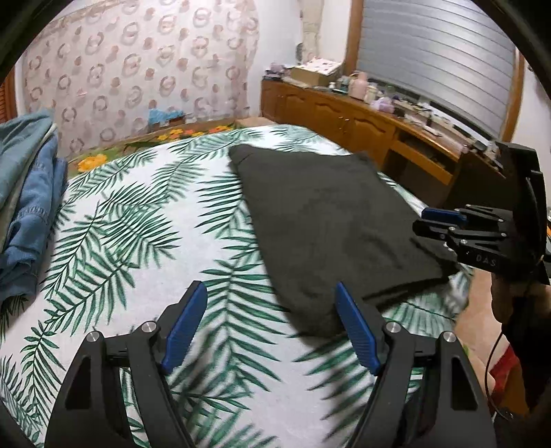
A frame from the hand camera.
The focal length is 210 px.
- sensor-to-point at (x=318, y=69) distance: 140.7 cm
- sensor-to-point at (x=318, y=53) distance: 148.8 cm
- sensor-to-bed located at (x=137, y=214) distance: 20.2 cm
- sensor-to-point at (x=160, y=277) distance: 15.3 cm
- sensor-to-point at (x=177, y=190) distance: 23.7 cm
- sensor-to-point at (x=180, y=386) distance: 9.7 cm
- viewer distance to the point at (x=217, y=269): 16.5 cm
